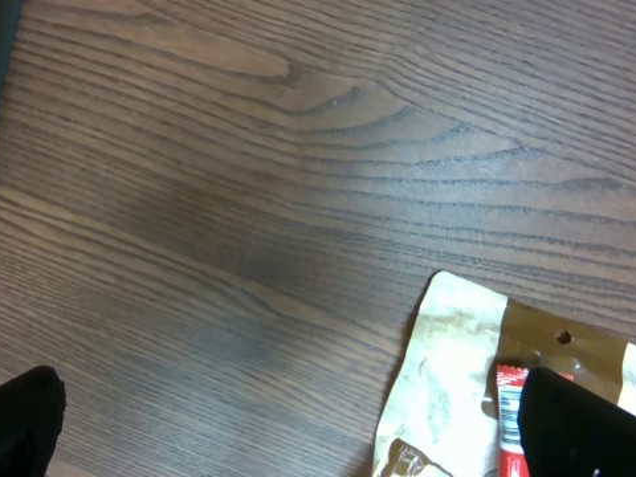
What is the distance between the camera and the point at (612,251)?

9.7 in

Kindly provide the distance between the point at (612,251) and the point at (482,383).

4.0 in

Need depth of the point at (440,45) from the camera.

9.1 in

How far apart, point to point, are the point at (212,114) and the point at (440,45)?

5.0 in

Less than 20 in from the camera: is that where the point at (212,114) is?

yes

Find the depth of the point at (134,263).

9.9 in

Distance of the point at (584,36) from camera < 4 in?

no

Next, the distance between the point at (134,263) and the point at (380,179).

6.0 in

